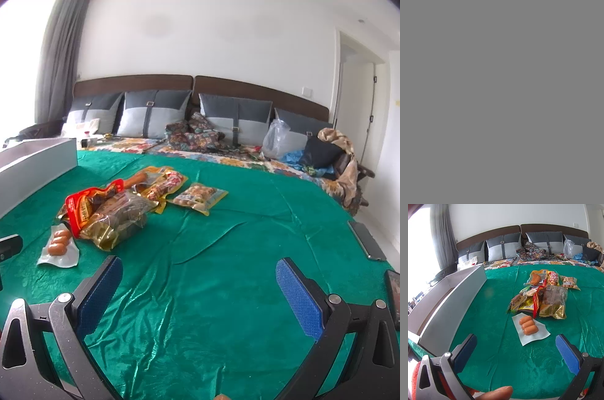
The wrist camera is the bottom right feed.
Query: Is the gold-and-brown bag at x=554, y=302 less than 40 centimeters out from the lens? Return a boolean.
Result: true
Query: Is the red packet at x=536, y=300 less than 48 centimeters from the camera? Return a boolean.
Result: true
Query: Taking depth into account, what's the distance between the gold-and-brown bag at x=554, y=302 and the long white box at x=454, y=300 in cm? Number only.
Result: 29.1
